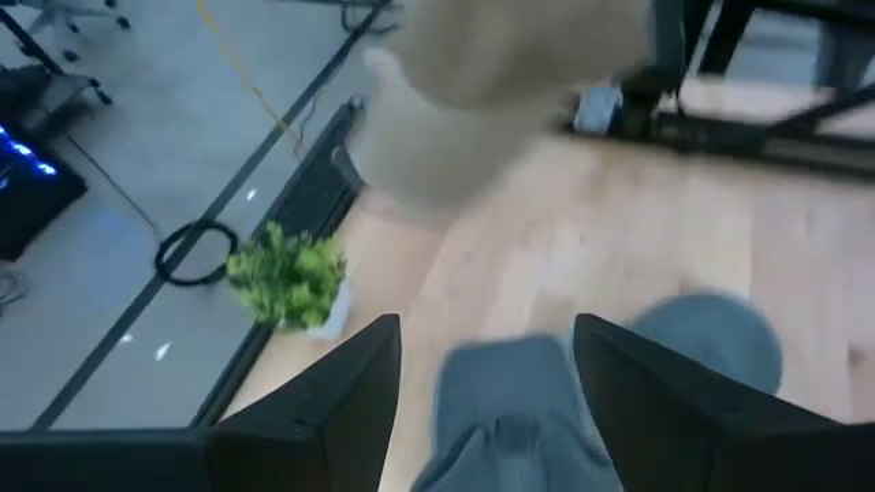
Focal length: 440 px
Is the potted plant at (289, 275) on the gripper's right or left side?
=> left
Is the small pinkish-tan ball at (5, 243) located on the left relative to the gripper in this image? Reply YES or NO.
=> small pinkish-tan ball not found
